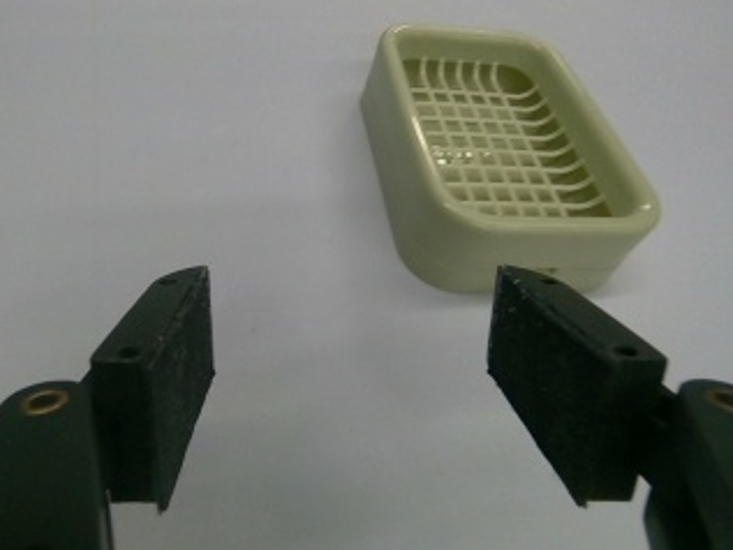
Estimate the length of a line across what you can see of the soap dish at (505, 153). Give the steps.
True span ~ 9.5 cm
Edge pixels: (373, 159), (632, 159)
Apparent span = 632 - 373 = 259 px
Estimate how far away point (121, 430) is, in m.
0.070
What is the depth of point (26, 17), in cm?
24.9
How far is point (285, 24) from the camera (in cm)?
27.4
